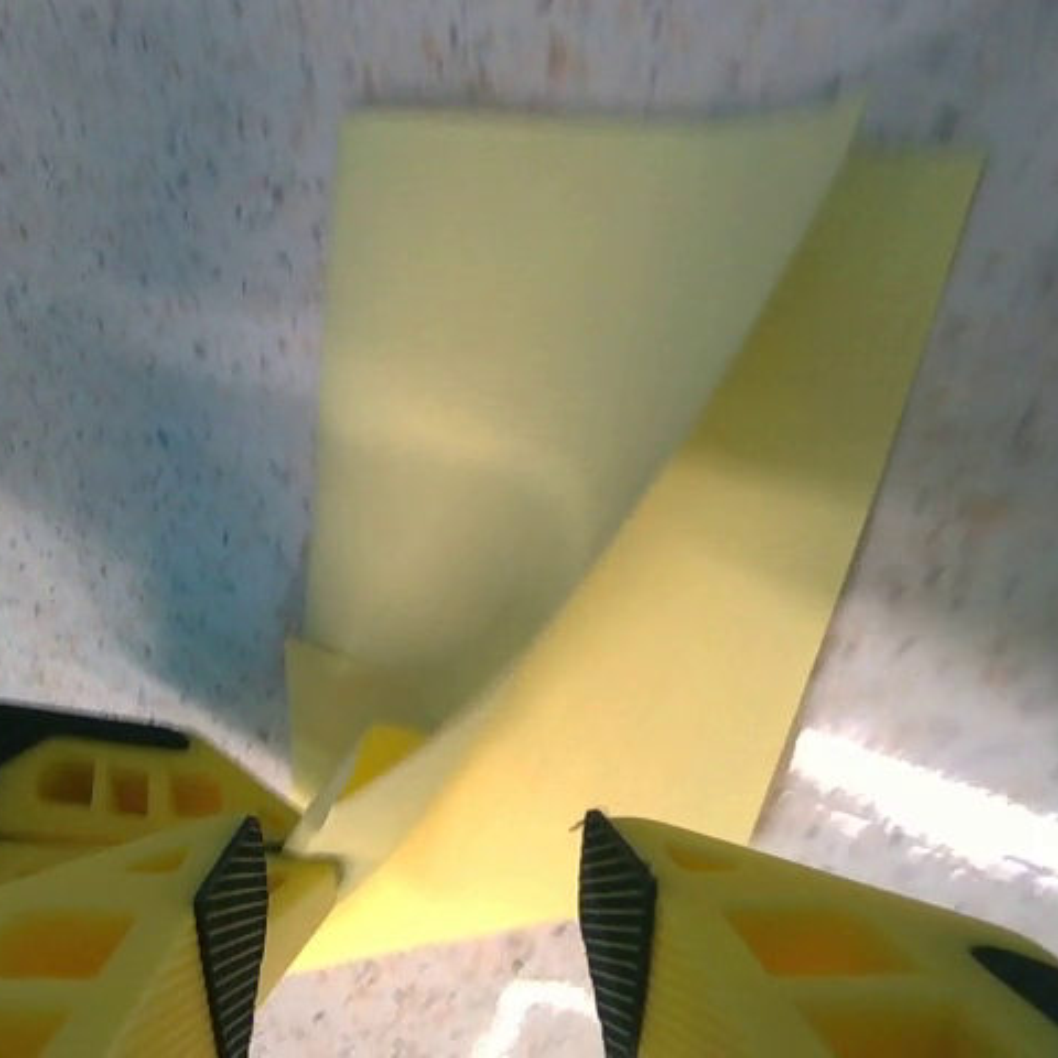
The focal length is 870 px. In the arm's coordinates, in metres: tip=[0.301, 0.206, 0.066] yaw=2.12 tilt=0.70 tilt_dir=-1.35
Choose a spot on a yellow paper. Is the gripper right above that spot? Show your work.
Yellow paper: pixel (651, 704)
Going straight down, the gripper lands at: (651, 681)
Offset right in the image ≈ 0.000 m
Offset up in the image ≈ -0.004 m
Image right, in the arm's axes = (cos(yaw), sin(yaw)) = (cos(2.12), sin(2.12)) = (-0.522, 0.853)
Image up, in the arm's axes = (-sin(yaw), cos(yaw)) = (-0.853, -0.522)
Move = offset right × image right + offset up × image up = 0.000 × (-0.522, 0.853) + (-0.004) × (-0.853, -0.522) = (0.003, 0.002) m
Goal = tip + move = (0.301, 0.206) + (0.003, 0.002) = (0.304, 0.208) m
Length of the move = √(0.003² + 0.002²) = 0.004 m
Lined up (within 0.02 m)? 0.004 < 0.02, so yes
